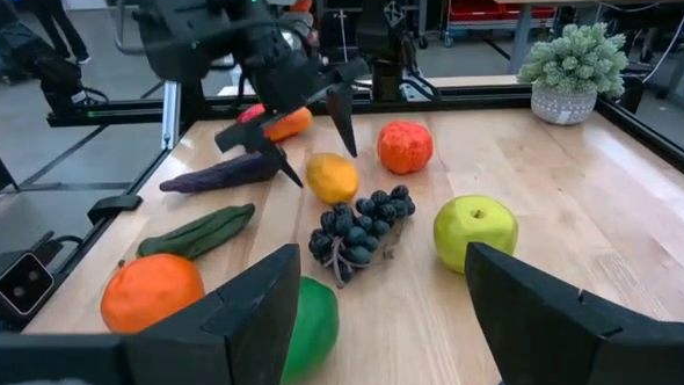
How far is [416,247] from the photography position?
387 mm

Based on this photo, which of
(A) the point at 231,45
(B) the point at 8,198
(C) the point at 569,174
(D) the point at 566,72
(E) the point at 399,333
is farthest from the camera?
(B) the point at 8,198

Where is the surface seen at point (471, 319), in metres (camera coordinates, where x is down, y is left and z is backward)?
(0.107, -0.109, -0.313)

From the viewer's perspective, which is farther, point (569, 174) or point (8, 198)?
point (8, 198)

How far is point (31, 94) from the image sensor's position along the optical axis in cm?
346.3

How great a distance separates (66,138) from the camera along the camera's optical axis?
2655mm

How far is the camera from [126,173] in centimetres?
221.4

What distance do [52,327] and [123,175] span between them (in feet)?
6.995

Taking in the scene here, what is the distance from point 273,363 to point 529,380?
0.053 metres

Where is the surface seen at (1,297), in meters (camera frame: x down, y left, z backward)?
(0.088, 0.284, -0.312)

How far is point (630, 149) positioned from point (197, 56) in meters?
0.575

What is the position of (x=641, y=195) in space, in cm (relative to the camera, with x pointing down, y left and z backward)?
(0.3, -35.6, -43.6)

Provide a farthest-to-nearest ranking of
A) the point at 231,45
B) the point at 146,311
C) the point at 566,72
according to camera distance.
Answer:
the point at 566,72
the point at 231,45
the point at 146,311

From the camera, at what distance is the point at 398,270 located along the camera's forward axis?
0.363m

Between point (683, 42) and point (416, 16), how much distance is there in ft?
7.230

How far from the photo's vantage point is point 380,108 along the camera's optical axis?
670 mm

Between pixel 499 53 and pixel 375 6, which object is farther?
pixel 499 53

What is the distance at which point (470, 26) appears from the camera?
12.407 ft

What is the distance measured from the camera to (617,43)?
53.5 centimetres

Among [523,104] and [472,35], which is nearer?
[523,104]

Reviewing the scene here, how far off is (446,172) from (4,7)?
2.405ft

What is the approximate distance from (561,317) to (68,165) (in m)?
2.862

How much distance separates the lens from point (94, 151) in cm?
246.4
